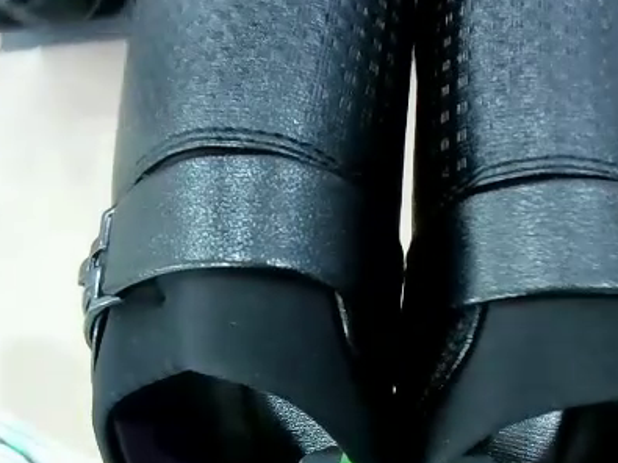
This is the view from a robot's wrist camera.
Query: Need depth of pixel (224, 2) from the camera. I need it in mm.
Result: 111 mm from the camera.
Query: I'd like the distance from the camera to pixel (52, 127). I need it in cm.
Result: Maybe 51.3 cm.
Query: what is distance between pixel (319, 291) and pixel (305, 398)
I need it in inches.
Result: Around 0.7 in, point to point.
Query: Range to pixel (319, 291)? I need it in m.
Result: The camera is 0.098 m from pixel (319, 291).
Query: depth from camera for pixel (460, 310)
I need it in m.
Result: The depth is 0.096 m.
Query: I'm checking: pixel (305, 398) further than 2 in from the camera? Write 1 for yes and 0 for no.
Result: 1
